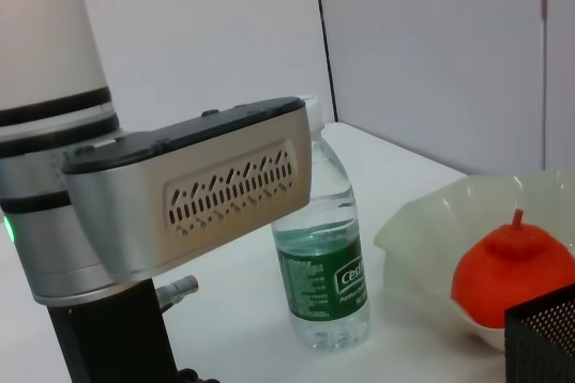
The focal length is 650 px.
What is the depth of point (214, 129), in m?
0.252
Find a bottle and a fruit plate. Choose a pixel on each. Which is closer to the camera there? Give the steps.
Bottle: pixel (316, 238), depth ~ 42.5 cm
Fruit plate: pixel (425, 240), depth ~ 51.3 cm
Compare the depths: 42.5 < 51.3
Closer: bottle
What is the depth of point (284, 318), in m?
0.521
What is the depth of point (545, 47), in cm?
54.4
